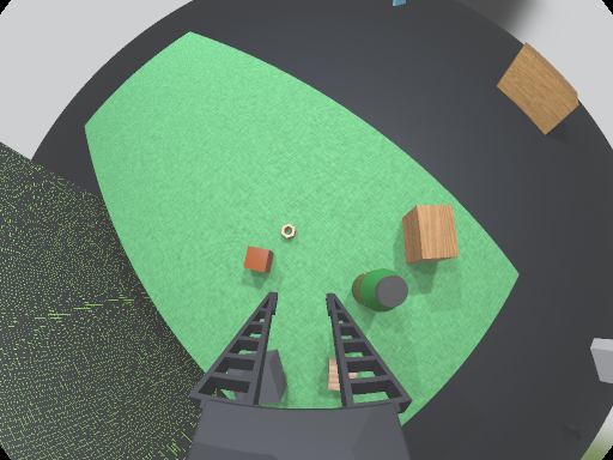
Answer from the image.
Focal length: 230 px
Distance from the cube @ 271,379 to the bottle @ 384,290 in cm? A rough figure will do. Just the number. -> 18
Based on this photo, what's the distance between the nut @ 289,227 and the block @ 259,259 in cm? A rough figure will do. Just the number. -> 7
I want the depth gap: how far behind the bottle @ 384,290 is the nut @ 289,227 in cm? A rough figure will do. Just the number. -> 14
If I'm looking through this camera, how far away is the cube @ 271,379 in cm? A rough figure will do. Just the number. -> 25
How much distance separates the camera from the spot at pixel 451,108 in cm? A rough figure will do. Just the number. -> 128
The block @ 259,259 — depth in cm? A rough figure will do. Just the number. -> 31
